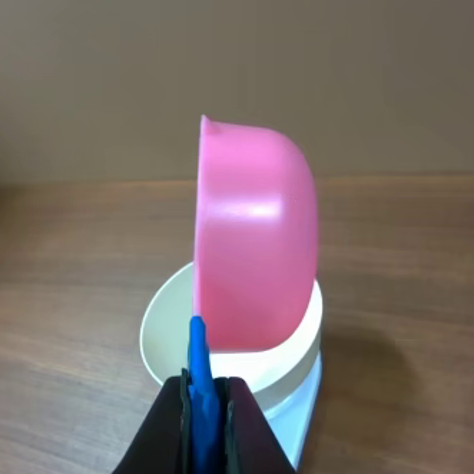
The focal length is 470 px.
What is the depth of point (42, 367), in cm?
58.3
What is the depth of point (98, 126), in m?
0.784
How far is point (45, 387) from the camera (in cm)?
55.7
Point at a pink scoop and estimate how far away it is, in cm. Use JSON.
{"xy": [255, 252], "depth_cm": 10.6}
